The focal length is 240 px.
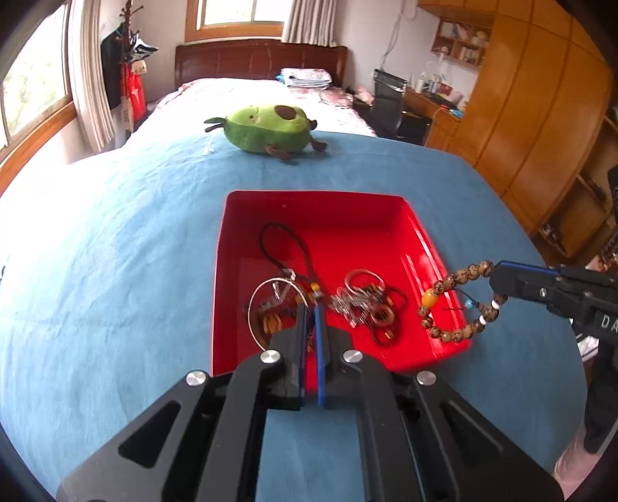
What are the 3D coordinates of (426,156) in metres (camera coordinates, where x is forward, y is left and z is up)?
(0.608, -0.351, 0.293)

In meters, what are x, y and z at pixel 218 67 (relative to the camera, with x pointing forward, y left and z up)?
(1.729, 0.936, 1.898)

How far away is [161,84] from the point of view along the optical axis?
1.624m

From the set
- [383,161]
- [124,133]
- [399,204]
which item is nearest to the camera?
[399,204]

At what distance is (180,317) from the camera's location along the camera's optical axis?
0.777ft

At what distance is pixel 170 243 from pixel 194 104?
1.786m

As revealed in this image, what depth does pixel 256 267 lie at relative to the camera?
0.295 meters

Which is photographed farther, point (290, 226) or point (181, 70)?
point (181, 70)

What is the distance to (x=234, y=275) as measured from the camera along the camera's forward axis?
0.277m

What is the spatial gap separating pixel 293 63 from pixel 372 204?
8.092 ft

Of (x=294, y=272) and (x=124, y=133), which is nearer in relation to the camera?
(x=294, y=272)

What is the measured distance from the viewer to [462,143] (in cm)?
157.4

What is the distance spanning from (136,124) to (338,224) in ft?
7.287

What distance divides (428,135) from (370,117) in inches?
24.15

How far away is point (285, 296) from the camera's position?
27.0cm

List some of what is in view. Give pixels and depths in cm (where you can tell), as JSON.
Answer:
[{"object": "green avocado plush", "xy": [267, 129], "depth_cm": 40.9}, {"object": "brown bead bracelet", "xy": [451, 305]}, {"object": "blue cloth", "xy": [116, 270], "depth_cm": 25.1}, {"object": "thin silver bangle", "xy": [253, 305]}, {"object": "red box", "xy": [232, 247], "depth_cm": 28.5}]

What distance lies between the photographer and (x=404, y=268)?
32.8cm

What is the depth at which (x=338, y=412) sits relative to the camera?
0.201 m
